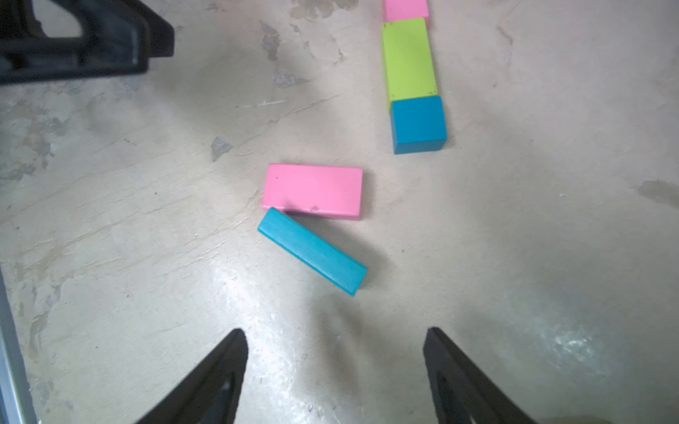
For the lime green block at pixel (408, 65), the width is three centimetres.
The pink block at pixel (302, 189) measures three centimetres across.
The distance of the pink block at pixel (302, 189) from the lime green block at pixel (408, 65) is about ten centimetres.
